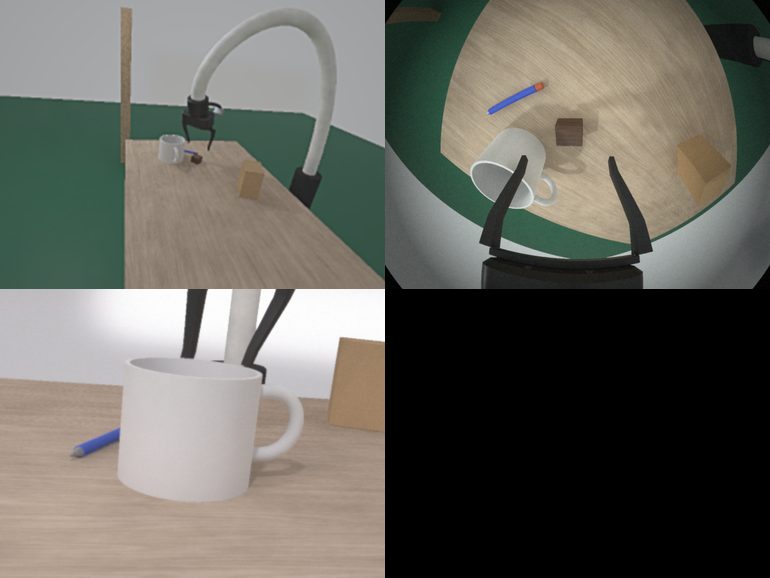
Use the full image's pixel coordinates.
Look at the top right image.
required lateral move for the pen seen at [516, 98]:
left
the block seen at [569, 132] from gripper fingertips:
0.040 m
range to the pen seen at [516, 98]:
0.155 m
